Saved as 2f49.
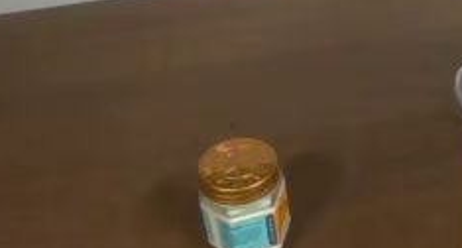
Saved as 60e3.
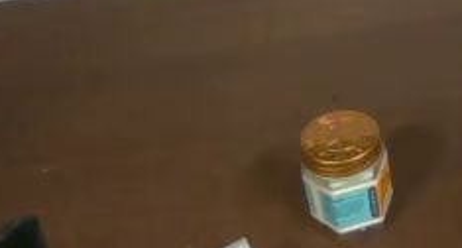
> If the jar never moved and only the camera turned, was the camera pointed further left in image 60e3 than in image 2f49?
yes
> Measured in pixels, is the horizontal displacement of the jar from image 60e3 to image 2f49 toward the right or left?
left
